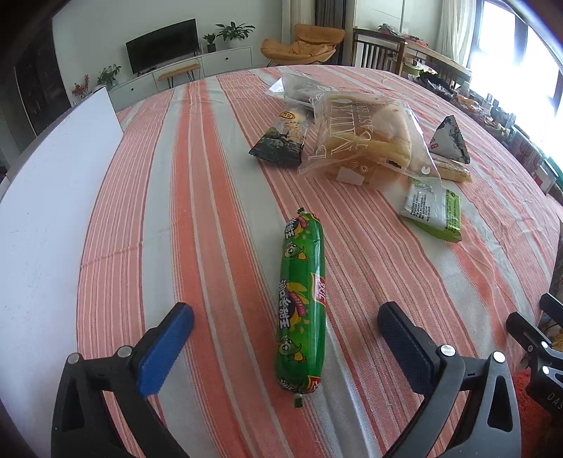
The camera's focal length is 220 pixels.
the dark snack packet at [281, 139] distance to camera - 177 millimetres
measured depth of the toast bread bag at [366, 141] - 124 millimetres
the striped tablecloth at [197, 197] distance from viewpoint - 159 millimetres
camera range to the green-white packet at [432, 208] - 136 millimetres
est. distance the green sausage stick at [302, 299] to the spot at pixel [176, 195] - 135 millimetres
camera-to-green sausage stick at [302, 299] distance - 92 millimetres
estimated 3D distance, the striped tablecloth at [197, 197] to the dark snack packet at [281, 139] - 89 millimetres
the spot at pixel [146, 117] vs the triangular packet at [450, 141] closest - The triangular packet at [450, 141]
